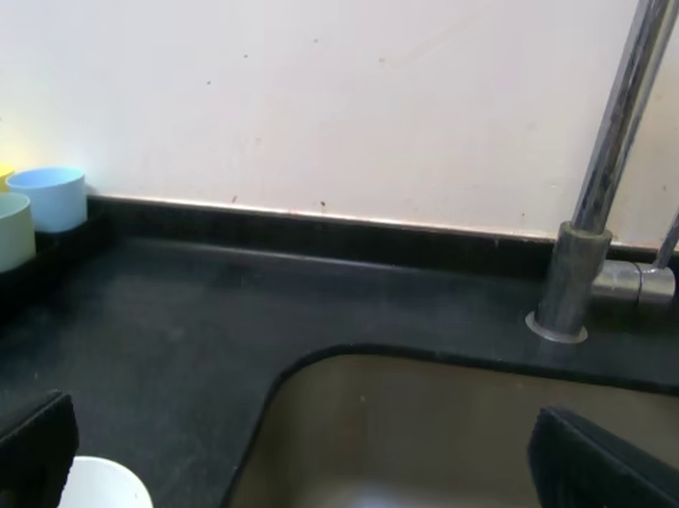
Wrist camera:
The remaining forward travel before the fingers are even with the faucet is 23.8 centimetres.
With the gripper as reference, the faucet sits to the right.
